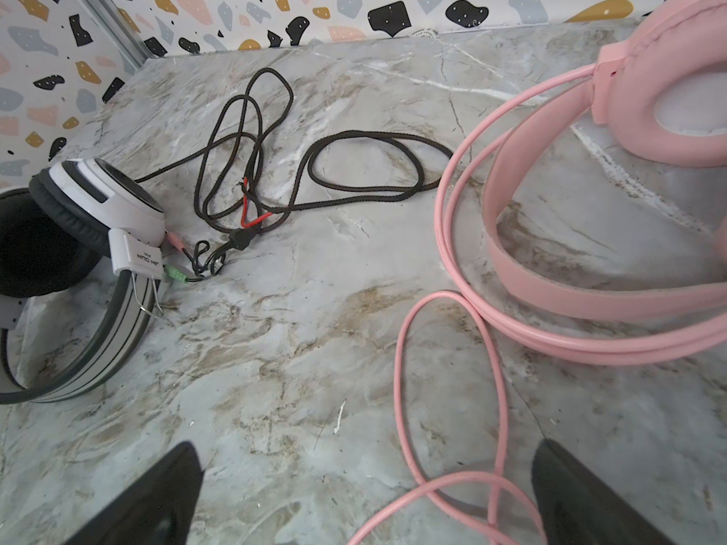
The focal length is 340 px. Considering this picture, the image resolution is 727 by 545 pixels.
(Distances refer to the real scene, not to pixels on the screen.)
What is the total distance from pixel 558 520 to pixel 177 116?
0.57 m

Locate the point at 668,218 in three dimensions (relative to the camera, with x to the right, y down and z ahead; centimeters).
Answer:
(19.1, -3.2, 21.0)

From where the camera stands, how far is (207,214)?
1.152 ft

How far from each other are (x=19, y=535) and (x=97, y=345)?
126 millimetres

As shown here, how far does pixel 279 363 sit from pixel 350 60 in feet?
1.16

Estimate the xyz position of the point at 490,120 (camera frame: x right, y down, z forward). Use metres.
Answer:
(0.091, -0.102, 0.240)

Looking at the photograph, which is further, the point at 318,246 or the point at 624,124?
the point at 318,246

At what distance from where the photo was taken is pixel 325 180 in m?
0.32

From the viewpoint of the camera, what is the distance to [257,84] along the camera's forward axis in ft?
1.50

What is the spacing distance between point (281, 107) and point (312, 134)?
0.08 m

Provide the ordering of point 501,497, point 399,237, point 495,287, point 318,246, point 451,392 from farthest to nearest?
point 318,246 > point 399,237 > point 495,287 > point 451,392 > point 501,497

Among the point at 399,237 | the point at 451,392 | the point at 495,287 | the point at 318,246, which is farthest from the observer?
the point at 318,246

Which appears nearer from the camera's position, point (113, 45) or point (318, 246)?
point (318, 246)

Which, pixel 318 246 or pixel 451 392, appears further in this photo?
pixel 318 246

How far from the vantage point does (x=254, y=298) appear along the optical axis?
280 millimetres

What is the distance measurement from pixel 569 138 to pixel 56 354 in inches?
18.82

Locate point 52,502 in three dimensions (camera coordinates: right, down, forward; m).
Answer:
(-0.219, 0.152, 0.246)

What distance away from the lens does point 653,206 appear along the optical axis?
217 mm

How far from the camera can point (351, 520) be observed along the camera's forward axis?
0.611ft

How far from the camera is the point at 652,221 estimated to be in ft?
0.70

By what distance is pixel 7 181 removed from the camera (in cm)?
55.8

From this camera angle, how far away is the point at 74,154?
52.2 centimetres

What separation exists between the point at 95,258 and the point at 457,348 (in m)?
0.38
